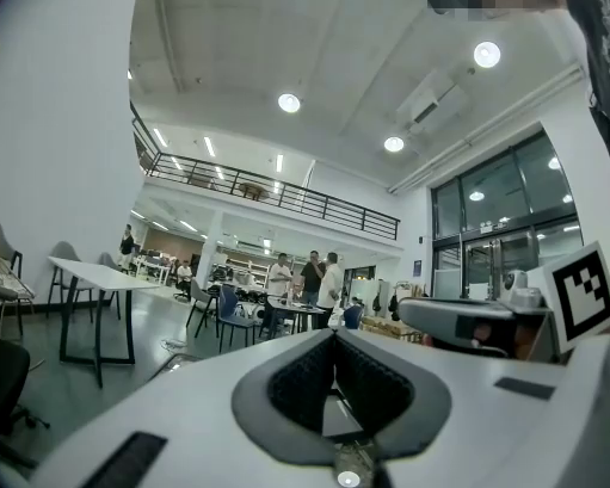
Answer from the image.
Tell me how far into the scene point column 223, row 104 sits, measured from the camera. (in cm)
It's roughly 443.0 centimeters from the lens.
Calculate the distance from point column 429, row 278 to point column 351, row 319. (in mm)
The distance is about 2762 millimeters.
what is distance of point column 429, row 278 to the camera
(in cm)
The camera is 396.7 centimeters from point column 429, row 278.
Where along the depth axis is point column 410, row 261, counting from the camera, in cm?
463.7 centimeters, roughly.
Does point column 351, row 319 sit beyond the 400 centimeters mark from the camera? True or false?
false
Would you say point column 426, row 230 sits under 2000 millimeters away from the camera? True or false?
false
